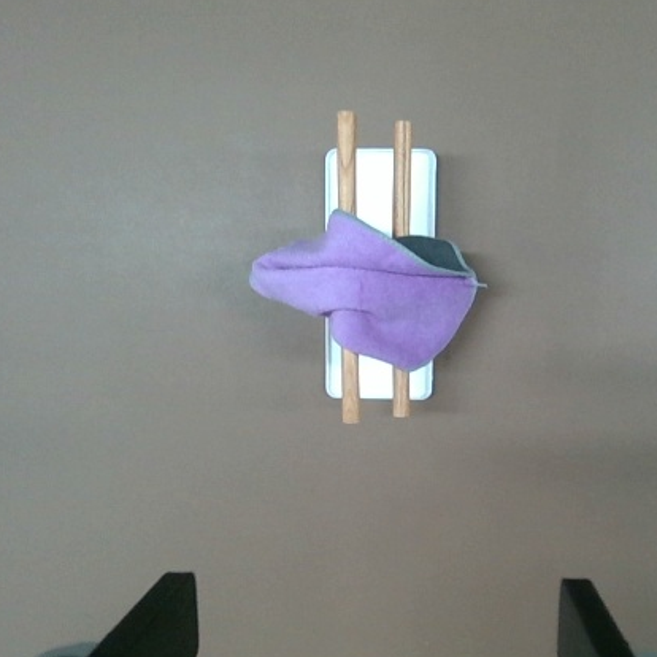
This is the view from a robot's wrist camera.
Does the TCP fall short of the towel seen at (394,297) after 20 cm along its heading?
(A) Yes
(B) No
A
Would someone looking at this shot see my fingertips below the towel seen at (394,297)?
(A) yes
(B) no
A
